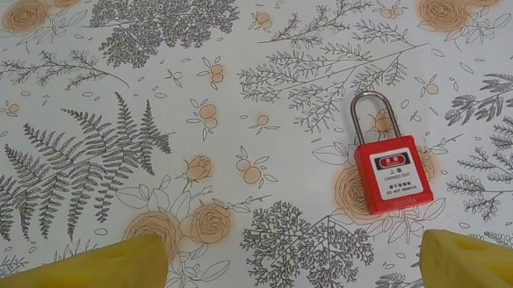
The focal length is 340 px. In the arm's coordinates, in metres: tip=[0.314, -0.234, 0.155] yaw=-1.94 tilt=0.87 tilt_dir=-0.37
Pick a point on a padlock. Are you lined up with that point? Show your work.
Padlock: at (392, 176)
Where the gripper would land if it went straight down: (291, 264)
Offset right in the picture ≈ 0.066 m
Offset up in the picture ≈ 0.052 m
Picture right, in the arm's axes = (cos(yaw), sin(yaw)) = (cos(-1.94), sin(-1.94)) = (-0.361, -0.933)
Picture up, in the arm's axes = (-sin(yaw), cos(yaw)) = (0.933, -0.361)
Move = offset right × picture right + offset up × picture up = 0.066 × (-0.361, -0.933) + 0.052 × (0.933, -0.361) = (0.025, -0.080) m
Target = tip + move = (0.314, -0.234) + (0.025, -0.080) = (0.339, -0.314) m
Distance to move = √(0.025² + (-0.080)²) = 0.084 m
Lined up (within 0.02 m)? 0.084 ≥ 0.02, so no
